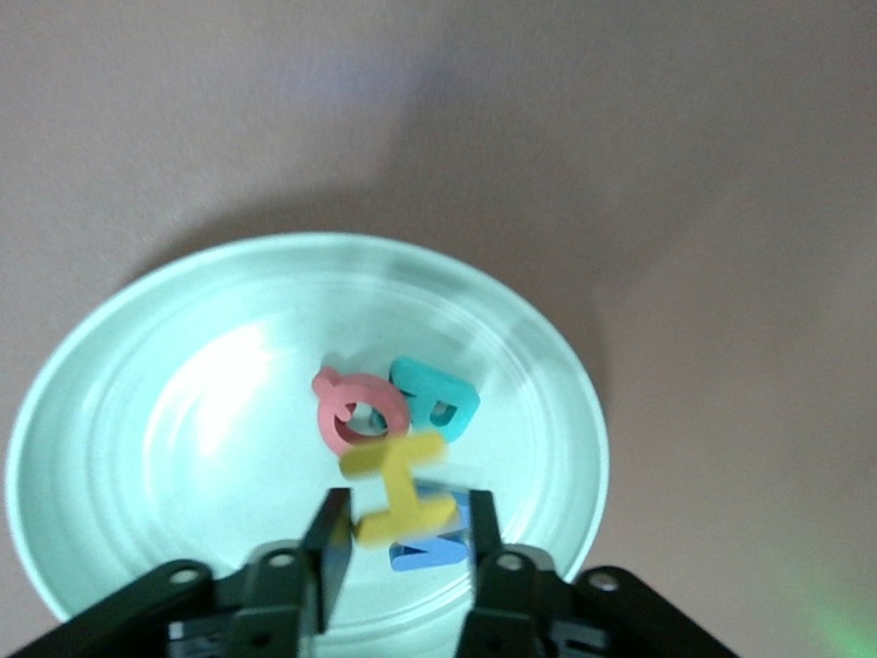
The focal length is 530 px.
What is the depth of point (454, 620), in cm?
23.4
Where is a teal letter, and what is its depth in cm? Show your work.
Location: (436, 399)
Opposite edges: (390, 380), (471, 417)
Span in the image = sqrt((471 - 390)**2 + (417 - 380)**2) = 89 px
True span ~ 3.3 cm
Distance from the camera = focal length * true span / span in the image = 530 * 3.3 / 89 = 19.7 cm
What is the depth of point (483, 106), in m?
0.165
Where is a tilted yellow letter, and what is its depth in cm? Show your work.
Location: (398, 492)
Opposite edges: (389, 436), (410, 539)
Span in the image = sqrt((410 - 389)**2 + (539 - 436)**2) = 105 px
True span ~ 2.9 cm
Distance from the camera = focal length * true span / span in the image = 530 * 2.9 / 105 = 14.6 cm
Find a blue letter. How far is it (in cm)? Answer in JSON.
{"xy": [435, 554], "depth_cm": 21.7}
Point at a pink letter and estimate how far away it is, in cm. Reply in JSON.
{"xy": [354, 410], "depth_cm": 18.3}
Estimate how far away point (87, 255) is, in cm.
16.4
